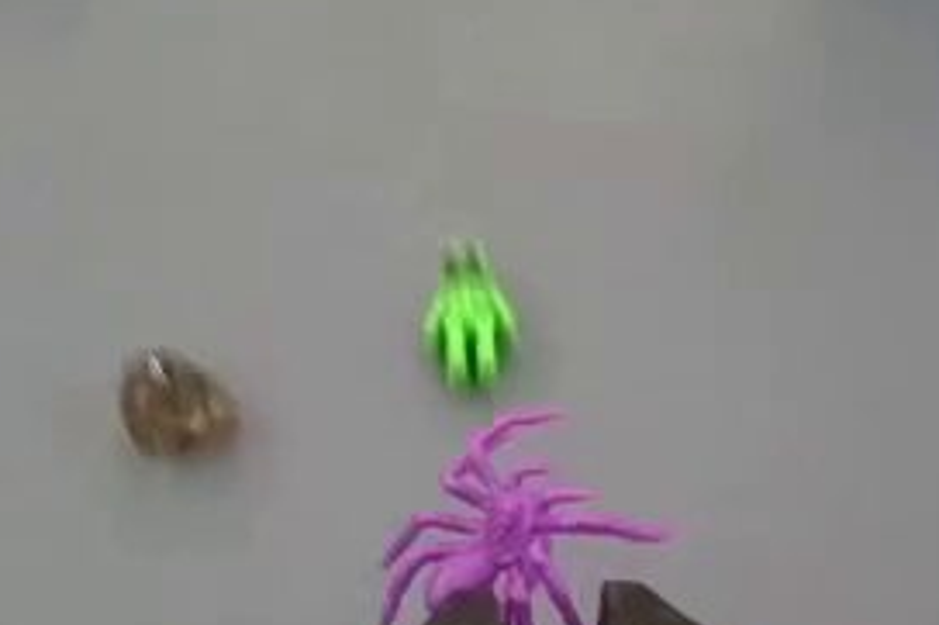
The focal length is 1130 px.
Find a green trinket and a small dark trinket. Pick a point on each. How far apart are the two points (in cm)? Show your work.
Green trinket: at (467, 322), depth: about 24.2 cm
Small dark trinket: at (181, 398), depth: about 23.4 cm
Difference in the image plane: about 6.2 cm
Depth difference = 24.2 - 23.4 = 0.8 cm
Total distance = sqrt(difference in the image plane^2 + depth difference^2) = sqrt(6.2^2 + 0.8^2) = 6.3 cm
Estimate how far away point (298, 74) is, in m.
0.316
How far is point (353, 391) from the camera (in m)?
0.248
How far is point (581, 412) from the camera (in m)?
0.240
